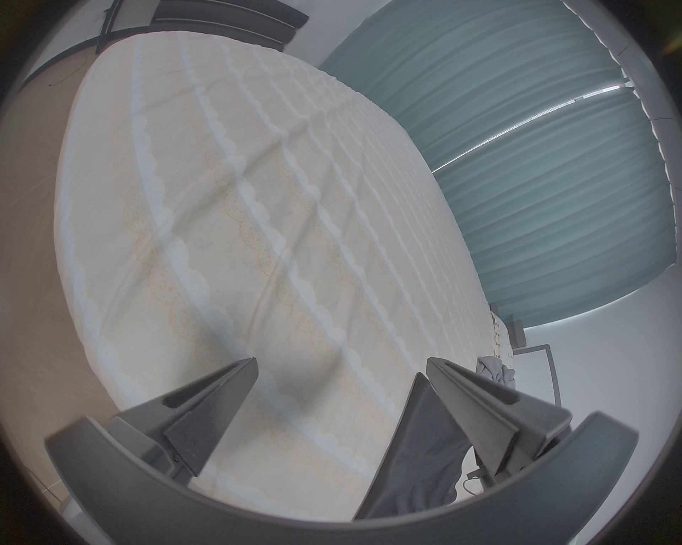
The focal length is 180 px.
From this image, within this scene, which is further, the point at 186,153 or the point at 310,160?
the point at 310,160

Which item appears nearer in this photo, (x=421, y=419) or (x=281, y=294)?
(x=281, y=294)

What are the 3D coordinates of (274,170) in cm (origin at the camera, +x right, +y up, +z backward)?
(-7.0, 10.9, -17.4)

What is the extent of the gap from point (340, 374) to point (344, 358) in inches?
0.65

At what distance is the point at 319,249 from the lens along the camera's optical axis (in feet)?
0.620

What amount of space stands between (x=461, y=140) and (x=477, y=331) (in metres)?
1.375

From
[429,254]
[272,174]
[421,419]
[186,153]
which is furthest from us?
[429,254]

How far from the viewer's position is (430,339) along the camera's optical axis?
0.306 m

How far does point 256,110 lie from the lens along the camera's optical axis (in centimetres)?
17.4

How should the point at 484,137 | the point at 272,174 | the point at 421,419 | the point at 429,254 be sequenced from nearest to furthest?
the point at 272,174 → the point at 421,419 → the point at 429,254 → the point at 484,137

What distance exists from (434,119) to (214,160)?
5.607ft

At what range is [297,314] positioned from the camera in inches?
5.98

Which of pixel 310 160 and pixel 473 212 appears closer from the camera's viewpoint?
pixel 310 160

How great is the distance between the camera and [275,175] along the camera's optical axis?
0.174 meters

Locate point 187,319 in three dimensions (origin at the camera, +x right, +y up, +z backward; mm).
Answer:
(-98, -30, -95)

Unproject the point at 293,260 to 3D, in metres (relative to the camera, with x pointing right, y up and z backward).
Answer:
(-0.042, 0.011, -0.165)

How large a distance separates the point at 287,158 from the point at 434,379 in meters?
0.247

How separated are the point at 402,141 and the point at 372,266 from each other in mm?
861

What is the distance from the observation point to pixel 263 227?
152 mm

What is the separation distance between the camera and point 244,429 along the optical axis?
0.093 metres

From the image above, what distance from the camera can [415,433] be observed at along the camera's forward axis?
192mm

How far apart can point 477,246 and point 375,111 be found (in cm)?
132.2

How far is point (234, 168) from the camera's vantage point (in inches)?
5.57
